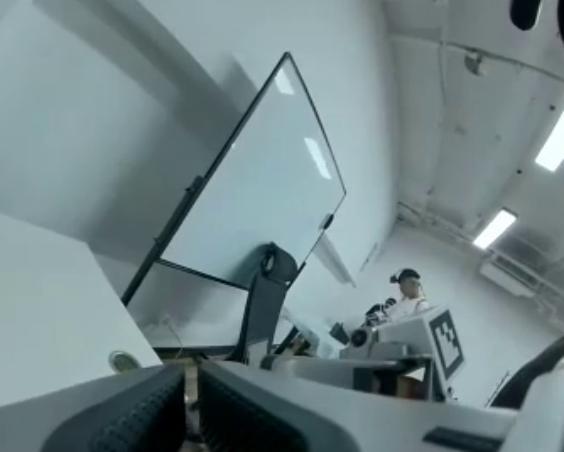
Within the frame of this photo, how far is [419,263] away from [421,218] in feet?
2.578

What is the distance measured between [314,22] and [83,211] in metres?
1.395

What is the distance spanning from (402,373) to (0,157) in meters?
0.990

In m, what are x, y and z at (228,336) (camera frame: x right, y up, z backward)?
(-0.410, -0.950, -2.051)

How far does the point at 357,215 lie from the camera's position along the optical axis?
284.7 centimetres

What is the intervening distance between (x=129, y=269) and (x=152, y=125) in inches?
25.45

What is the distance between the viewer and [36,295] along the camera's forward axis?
0.295m

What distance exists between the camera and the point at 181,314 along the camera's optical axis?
1436mm

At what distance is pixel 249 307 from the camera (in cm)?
103.7

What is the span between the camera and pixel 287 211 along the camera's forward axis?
1.334 metres

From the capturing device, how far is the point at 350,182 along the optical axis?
91.25 inches

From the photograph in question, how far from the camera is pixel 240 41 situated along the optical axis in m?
0.855

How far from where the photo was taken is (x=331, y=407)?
0.069 meters

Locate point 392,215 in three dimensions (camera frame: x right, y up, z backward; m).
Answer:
(1.893, 0.191, -4.545)

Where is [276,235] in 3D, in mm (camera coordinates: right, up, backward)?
(-28, -47, -1344)

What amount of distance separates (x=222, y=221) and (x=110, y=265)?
530mm

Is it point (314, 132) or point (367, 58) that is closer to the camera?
point (314, 132)

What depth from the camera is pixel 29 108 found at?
0.467 meters

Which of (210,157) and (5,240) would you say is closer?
(5,240)

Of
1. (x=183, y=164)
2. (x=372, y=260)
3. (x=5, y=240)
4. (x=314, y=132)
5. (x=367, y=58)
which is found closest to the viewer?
(x=5, y=240)

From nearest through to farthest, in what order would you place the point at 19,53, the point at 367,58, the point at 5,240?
the point at 5,240, the point at 19,53, the point at 367,58

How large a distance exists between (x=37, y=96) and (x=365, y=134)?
7.310 ft
